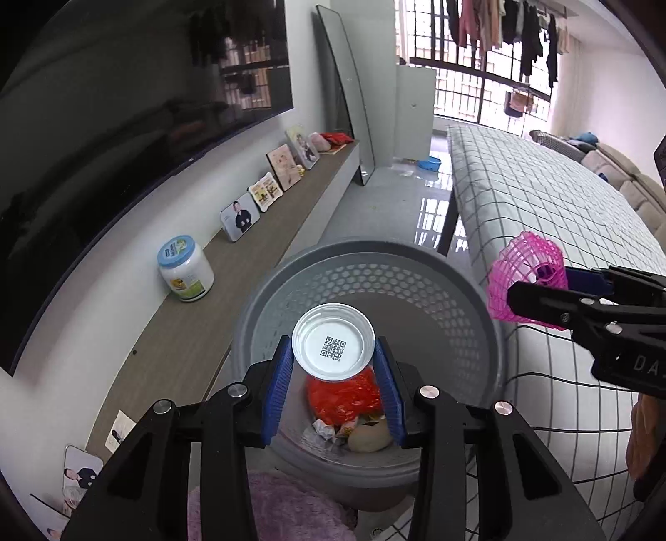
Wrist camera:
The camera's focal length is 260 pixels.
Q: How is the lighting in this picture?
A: Bright, with daylight from the window
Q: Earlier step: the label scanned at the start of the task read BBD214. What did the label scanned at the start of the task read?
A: BBD214
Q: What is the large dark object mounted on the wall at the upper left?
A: A flat-screen TV
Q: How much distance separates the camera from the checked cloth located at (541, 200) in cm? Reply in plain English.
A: About 35.1 cm.
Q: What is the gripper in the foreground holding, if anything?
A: It is holding a round white lid with a QR code on it between its blue-tipped jaws.
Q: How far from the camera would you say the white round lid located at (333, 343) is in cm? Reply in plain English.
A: Estimated at 12.9 cm.
